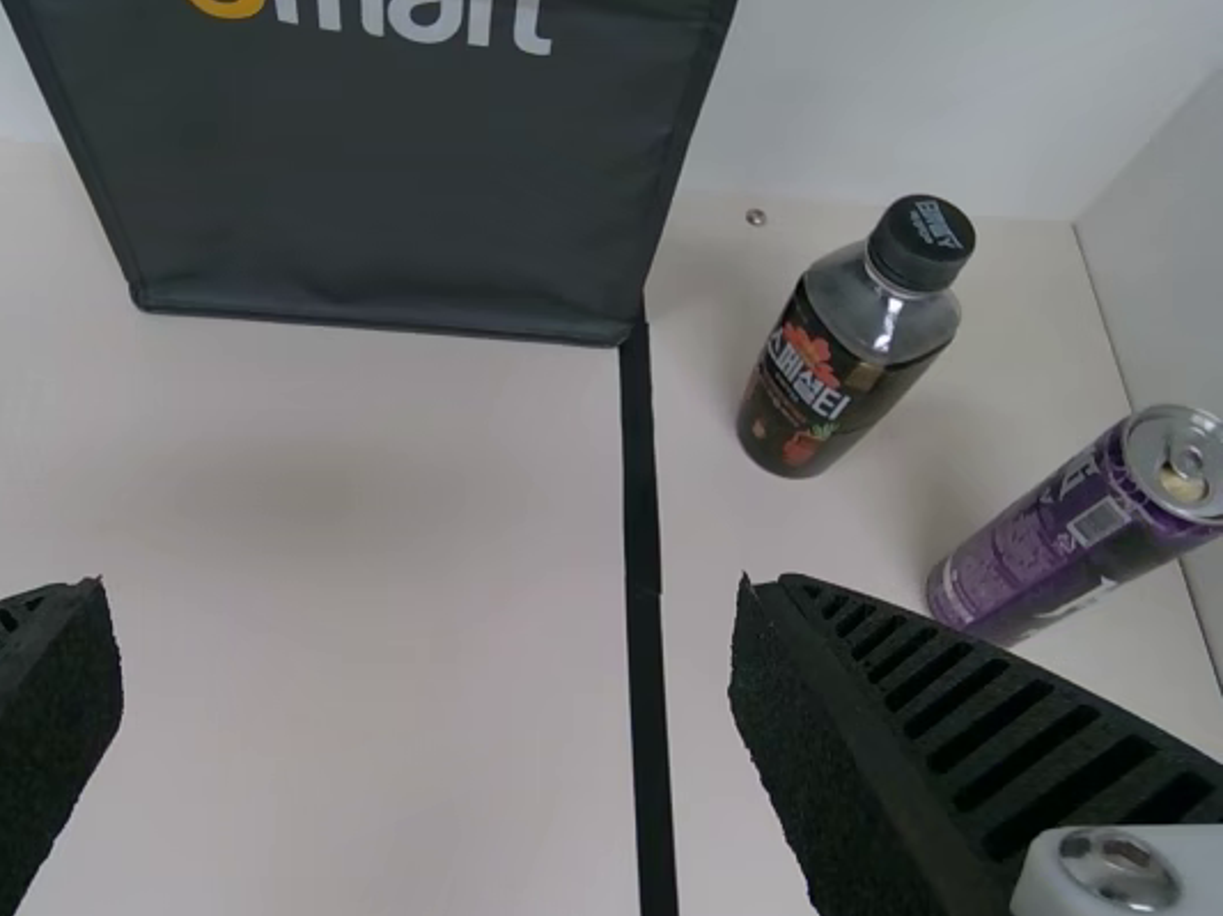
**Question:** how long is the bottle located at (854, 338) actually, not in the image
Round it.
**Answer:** 16 cm

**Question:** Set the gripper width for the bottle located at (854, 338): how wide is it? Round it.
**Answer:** 7 cm

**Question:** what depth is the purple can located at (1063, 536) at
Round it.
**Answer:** 38 cm

